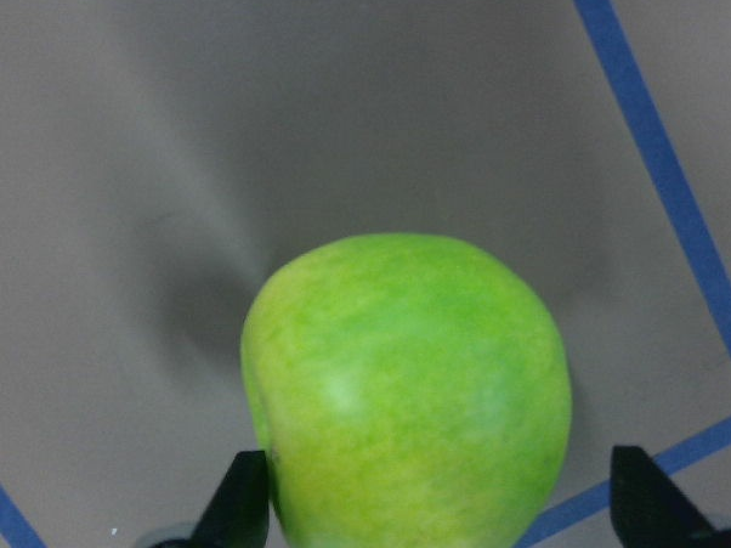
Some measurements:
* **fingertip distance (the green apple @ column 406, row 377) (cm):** 6.2
